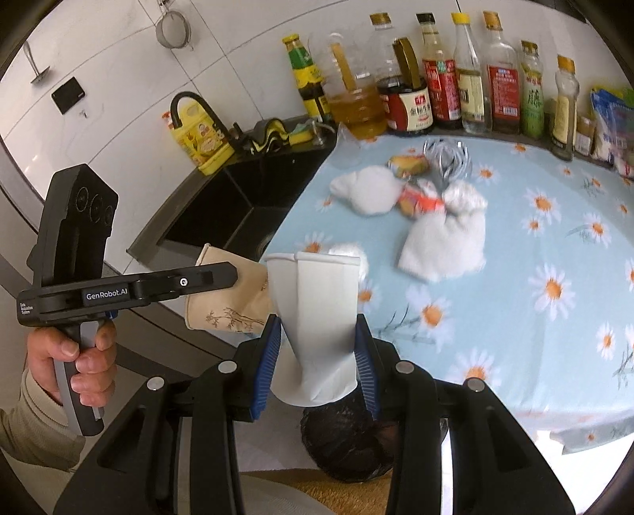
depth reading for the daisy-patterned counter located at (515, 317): 171 mm
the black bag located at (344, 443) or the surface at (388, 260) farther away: the black bag located at (344, 443)
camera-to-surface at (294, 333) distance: 109 mm
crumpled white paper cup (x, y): (317, 312)
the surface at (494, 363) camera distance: 160 mm
